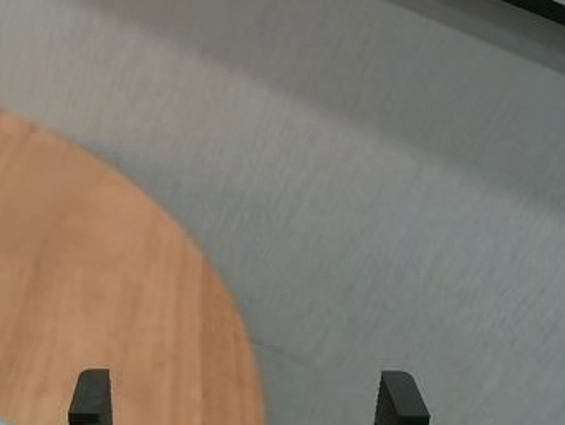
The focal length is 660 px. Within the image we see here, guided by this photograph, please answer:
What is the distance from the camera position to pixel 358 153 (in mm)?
541

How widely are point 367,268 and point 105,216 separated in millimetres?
231

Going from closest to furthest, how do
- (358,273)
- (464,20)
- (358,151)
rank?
(464,20), (358,151), (358,273)

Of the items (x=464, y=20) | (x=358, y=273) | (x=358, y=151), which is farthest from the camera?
(x=358, y=273)

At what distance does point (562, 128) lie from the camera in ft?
1.675

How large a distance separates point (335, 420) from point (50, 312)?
0.363 meters

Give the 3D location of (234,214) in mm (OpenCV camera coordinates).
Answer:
(-43, 2, 578)

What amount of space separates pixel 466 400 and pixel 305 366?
14.7cm

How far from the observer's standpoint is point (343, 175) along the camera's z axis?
0.549 m

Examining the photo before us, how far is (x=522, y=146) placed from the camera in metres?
0.520

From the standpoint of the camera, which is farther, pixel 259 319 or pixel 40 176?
pixel 259 319

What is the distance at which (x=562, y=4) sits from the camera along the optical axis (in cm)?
46.6

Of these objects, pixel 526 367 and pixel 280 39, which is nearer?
pixel 280 39

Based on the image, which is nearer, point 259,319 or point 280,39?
point 280,39

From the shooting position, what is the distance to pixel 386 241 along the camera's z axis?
567mm

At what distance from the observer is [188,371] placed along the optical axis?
14.77 inches

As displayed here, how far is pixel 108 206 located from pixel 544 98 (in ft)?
1.100

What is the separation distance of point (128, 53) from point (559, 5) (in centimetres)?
32.2

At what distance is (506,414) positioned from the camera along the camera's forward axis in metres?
0.612

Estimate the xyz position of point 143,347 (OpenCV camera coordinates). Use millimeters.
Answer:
(-82, 79, 376)

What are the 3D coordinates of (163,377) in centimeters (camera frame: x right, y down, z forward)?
(-6.7, 9.3, 36.1)

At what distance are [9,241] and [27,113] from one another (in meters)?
0.200

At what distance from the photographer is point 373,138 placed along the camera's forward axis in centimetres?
53.4
